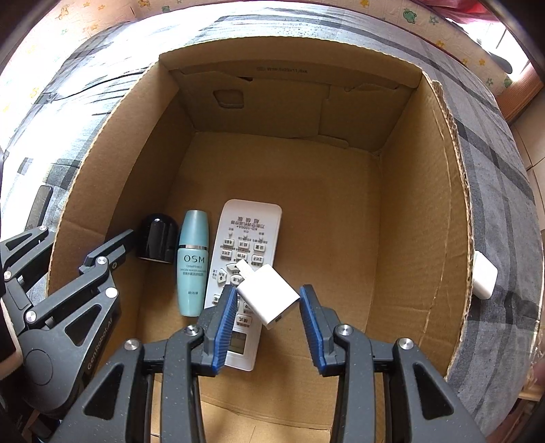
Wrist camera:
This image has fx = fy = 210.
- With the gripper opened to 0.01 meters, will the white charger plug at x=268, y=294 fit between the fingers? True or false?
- False.
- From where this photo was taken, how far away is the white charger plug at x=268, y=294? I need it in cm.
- 11.5 centimeters.
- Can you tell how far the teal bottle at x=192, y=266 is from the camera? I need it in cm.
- 15.4 centimeters.
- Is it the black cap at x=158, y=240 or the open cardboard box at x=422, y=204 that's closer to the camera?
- The open cardboard box.
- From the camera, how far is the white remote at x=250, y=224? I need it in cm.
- 15.6 centimeters.
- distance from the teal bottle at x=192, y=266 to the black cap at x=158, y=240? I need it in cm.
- 3.9 centimeters.
